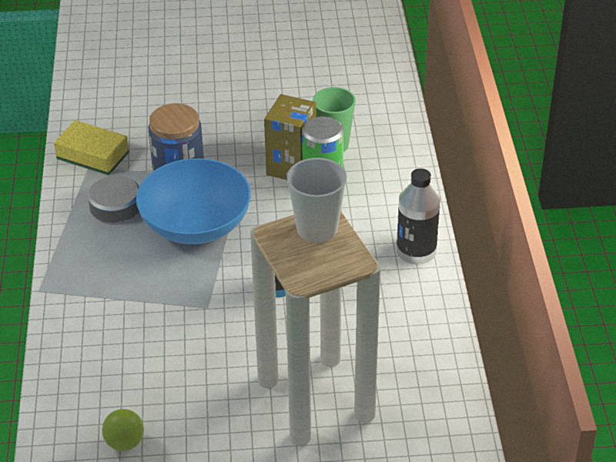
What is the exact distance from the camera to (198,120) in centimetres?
225.5

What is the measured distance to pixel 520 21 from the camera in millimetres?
3874

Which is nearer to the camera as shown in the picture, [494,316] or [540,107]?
[494,316]

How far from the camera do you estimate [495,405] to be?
234.2 centimetres

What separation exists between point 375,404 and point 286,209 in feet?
1.48

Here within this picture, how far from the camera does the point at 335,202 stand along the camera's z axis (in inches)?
67.77

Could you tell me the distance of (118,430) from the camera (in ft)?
6.07

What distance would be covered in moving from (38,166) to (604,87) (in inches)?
54.27

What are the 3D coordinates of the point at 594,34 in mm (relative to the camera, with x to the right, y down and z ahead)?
(609, -419, 2954)

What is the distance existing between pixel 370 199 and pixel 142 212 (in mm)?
377

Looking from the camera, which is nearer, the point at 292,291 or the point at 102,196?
the point at 292,291

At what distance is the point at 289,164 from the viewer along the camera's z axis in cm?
227.4

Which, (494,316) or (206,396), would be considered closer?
(206,396)

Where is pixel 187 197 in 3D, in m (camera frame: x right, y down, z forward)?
(-0.196, -0.054, 2.255)

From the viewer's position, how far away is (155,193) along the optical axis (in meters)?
2.23

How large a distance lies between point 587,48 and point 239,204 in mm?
1096

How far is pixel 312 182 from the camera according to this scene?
177.1 cm
